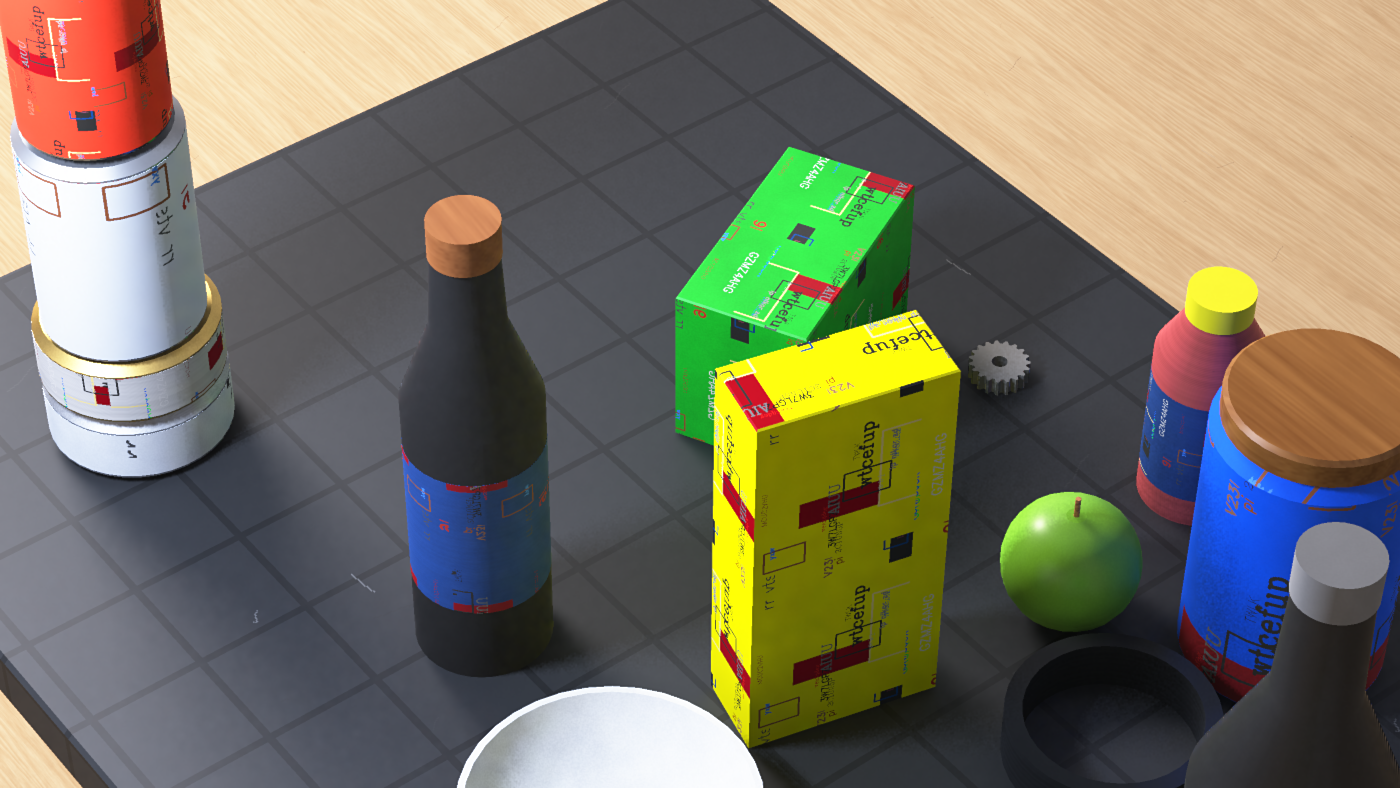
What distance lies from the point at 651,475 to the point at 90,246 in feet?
0.91

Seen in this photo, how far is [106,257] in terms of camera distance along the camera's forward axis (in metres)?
1.45

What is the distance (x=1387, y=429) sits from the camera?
4.440 ft

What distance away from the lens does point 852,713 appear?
144.0cm

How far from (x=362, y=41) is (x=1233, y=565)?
1.72m

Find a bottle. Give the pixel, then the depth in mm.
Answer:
[475, 459], 1366 mm

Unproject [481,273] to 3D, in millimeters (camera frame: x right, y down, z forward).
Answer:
(-85, -47, 1320)

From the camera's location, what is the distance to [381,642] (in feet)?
4.82

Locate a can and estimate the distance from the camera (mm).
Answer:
[115, 246], 1445 mm

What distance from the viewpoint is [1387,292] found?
9.037ft

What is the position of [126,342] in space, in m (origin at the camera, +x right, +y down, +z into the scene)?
(-0.250, -0.022, 1.482)

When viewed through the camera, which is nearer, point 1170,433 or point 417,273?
point 1170,433

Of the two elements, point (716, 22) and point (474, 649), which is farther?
point (716, 22)

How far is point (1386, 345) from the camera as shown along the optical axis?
270.8cm

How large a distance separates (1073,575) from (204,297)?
1.323 feet

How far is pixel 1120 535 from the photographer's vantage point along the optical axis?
144.8 centimetres

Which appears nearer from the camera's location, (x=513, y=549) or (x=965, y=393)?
(x=513, y=549)

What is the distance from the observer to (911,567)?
1.39 metres
